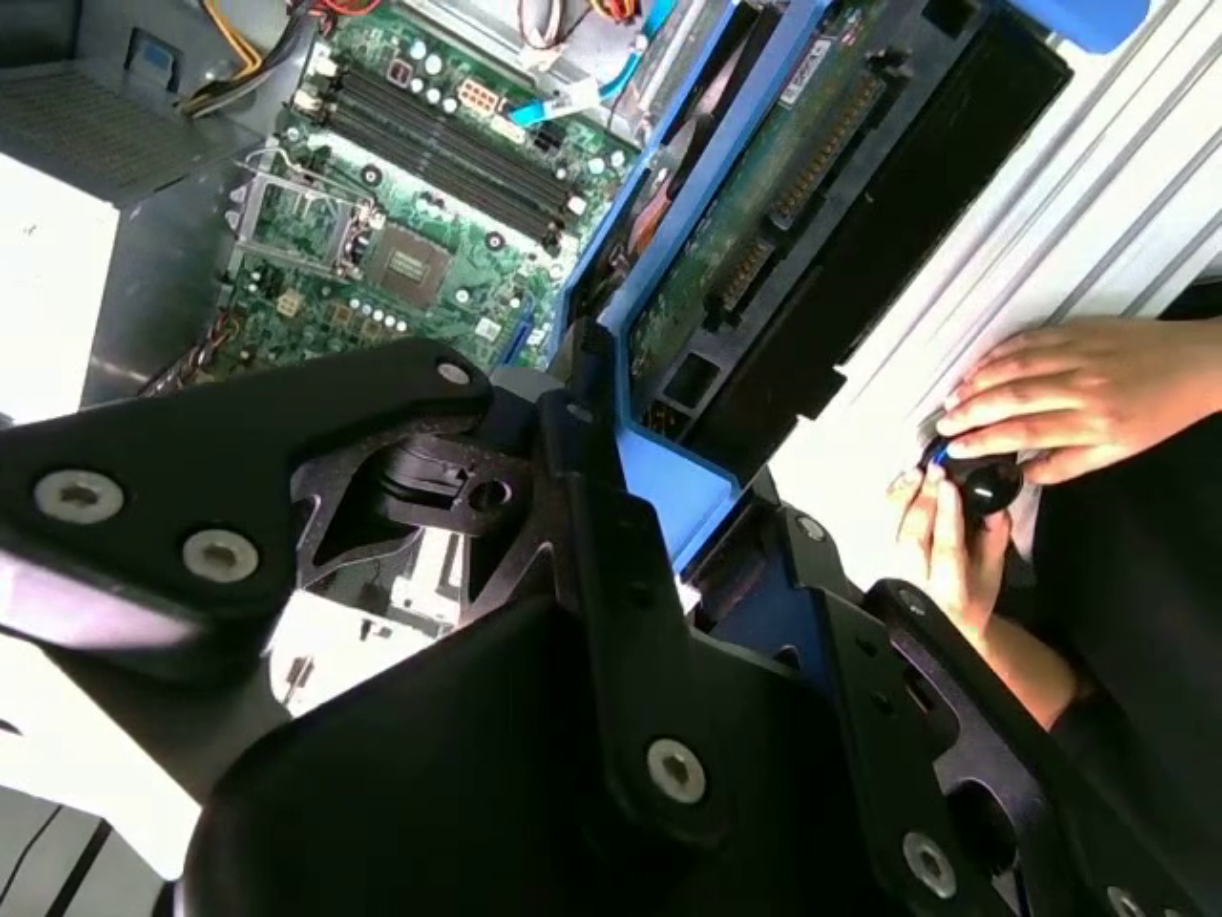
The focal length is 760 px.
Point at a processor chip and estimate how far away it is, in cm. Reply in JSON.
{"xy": [409, 266], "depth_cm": 43.4}
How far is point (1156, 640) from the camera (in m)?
0.586
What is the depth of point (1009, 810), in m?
0.095
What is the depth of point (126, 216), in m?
0.289
